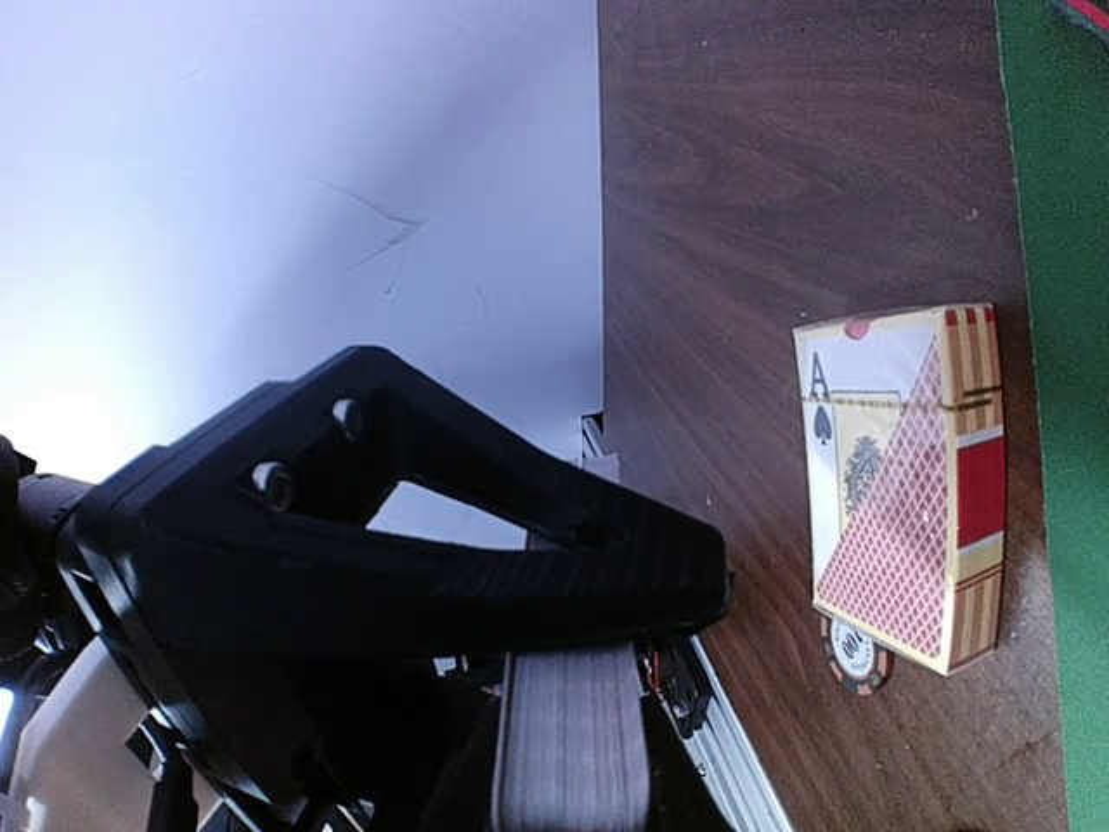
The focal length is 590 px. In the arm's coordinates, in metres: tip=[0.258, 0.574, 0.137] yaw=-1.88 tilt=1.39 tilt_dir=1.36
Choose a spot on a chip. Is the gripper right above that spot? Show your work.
Chip: at (860, 663)
Going straight down, the gripper lands at: (572, 726)
Gap right in the image ≈ -0.038 m, after correcting for the viewing angle (in raw pixels, the point is right of the landing spot)
Gap up in the image ≈ -0.073 m, after correcting for the viewing angle (in raw pixels, the point is above the landing spot)
Image right, in the arm's axes = (cos(yaw), sin(yaw)) = (cos(-1.88), sin(-1.88)) = (-0.304, -0.953)
Image up, in the arm's axes = (-sin(yaw), cos(yaw)) = (0.953, -0.304)
Move = gap right × image right + gap up × image up = -0.038 × (-0.304, -0.953) + (-0.073) × (0.953, -0.304) = (-0.058, 0.058) m
New position = tip + move = (0.258, 0.574) + (-0.058, 0.058) = (0.200, 0.632) m
Length of the move = √((-0.058)² + 0.058²) = 0.082 m
Lined up (within 0.02 m)? 0.082 ≥ 0.02, so no
